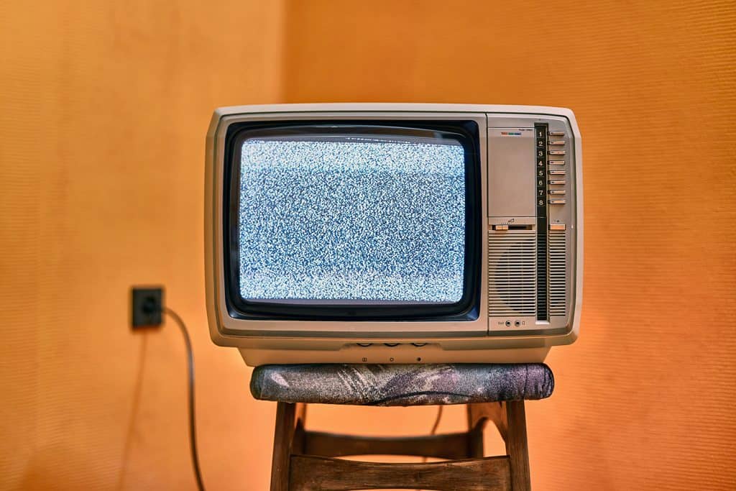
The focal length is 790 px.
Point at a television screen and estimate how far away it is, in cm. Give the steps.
Location: (350, 217)
Edge pixels: (238, 215), (465, 219)
Size in pixels = √((465 - 238)² + (219 - 215)²) = 227 px
True size ≈ 27.3 cm
Depth = focal length · true size / size in pixels = 790 · 27.3 / 227 = 95.0 cm
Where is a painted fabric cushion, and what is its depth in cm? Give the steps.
Location: (400, 382)
Edge pixels: (250, 385), (553, 382)
Size in pixels = √((553 - 250)² + (385 - 382)²) = 303 px
True size ≈ 35.8 cm
Depth = focal length · true size / size in pixels = 790 · 35.8 / 303 = 93.3 cm
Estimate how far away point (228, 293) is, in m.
0.939
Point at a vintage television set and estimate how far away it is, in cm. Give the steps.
Location: (393, 231)
Edge pixels: (205, 231), (581, 233)
Size in pixels = √((581 - 205)² + (233 - 231)²) = 376 px
True size ≈ 45.1 cm
Depth = focal length · true size / size in pixels = 790 · 45.1 / 376 = 94.8 cm
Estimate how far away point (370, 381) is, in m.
0.933
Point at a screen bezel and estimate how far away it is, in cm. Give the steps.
Location: (364, 308)
Edge pixels: (224, 236), (481, 224)
Size in pixels = √((481 - 224)² + (236 - 224)²) = 257 px
True size ≈ 30.6 cm
Depth = focal length · true size / size in pixels = 790 · 30.6 / 257 = 94.1 cm
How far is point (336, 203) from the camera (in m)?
0.943
